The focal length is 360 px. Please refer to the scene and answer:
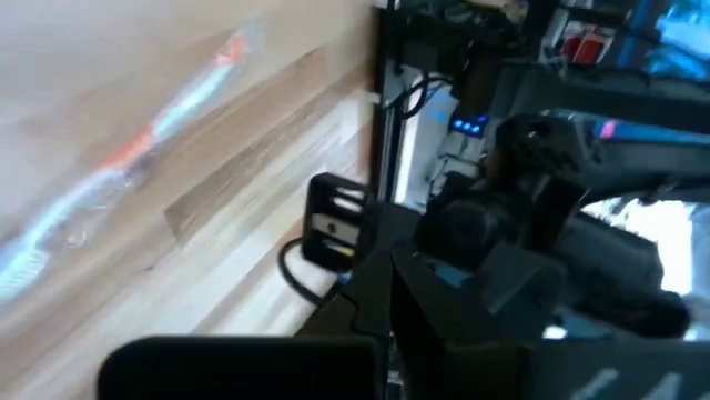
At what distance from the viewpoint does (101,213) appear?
19.5cm

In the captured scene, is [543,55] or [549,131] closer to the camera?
[549,131]

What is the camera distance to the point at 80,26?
0.502 feet

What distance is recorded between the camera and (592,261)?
0.719 feet

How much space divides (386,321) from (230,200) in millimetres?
246

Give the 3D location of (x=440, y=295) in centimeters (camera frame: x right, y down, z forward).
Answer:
(1.8, 1.9, 7.4)

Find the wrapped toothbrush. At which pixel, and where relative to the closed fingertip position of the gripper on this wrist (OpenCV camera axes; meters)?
(121, 166), offset (-0.137, -0.038, 0.085)

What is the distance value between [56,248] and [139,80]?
0.095m

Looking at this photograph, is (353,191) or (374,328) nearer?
(374,328)

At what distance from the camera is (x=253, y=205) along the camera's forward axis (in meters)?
0.316

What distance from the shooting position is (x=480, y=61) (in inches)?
13.66

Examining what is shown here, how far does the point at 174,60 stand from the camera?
0.197m

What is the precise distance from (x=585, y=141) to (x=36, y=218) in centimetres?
34.6

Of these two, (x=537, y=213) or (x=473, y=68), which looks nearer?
(x=537, y=213)

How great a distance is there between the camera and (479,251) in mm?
185

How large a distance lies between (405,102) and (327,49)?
0.546 feet

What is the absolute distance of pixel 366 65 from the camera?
0.391 meters

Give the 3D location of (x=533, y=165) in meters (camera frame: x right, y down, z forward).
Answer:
(0.129, -0.027, 0.261)
